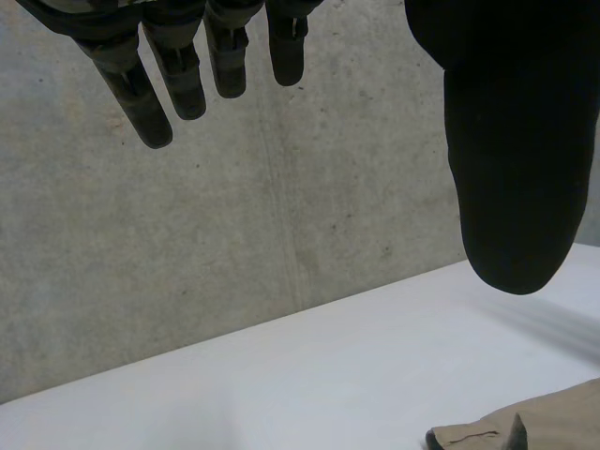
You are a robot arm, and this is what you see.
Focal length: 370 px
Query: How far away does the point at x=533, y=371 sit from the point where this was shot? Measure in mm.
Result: Roughly 440 mm from the viewpoint.
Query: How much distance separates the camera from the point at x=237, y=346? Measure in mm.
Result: Maybe 648 mm.
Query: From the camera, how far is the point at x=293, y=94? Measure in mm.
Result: I'd say 683 mm.
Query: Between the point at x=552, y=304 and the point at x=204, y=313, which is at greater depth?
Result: Looks like the point at x=204, y=313.
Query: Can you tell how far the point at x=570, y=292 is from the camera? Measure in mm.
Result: 615 mm, roughly.
